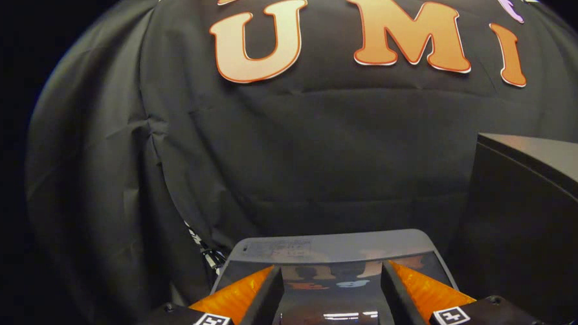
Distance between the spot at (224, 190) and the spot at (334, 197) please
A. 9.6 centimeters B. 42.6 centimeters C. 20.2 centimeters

B

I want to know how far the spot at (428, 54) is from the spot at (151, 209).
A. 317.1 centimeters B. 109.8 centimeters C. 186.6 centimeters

B

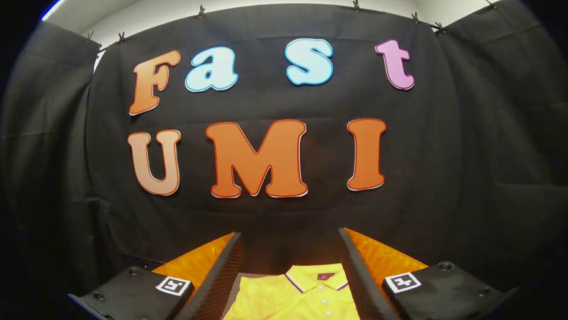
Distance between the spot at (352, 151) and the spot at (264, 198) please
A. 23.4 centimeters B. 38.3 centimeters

B

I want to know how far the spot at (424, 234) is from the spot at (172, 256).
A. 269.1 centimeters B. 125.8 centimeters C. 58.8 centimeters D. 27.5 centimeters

B

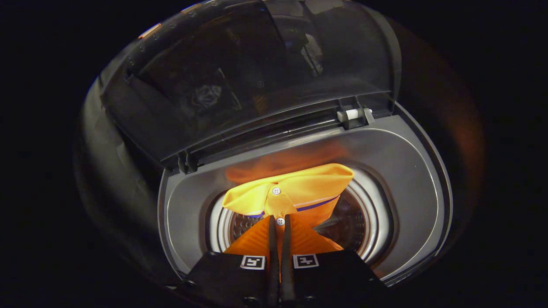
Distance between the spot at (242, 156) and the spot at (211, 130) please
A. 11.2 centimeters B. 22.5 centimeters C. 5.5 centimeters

C

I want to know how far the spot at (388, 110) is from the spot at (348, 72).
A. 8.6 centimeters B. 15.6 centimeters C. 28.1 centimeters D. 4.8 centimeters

A

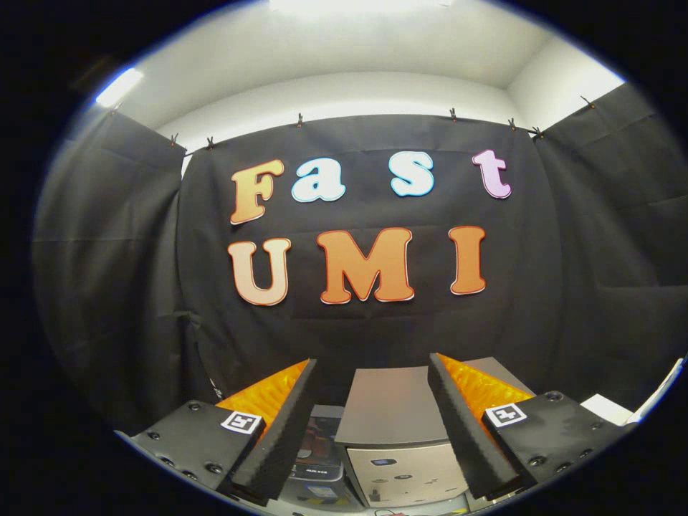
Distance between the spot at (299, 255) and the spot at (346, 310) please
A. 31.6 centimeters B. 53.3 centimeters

A

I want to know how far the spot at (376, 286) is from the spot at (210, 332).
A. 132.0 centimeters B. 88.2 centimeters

B

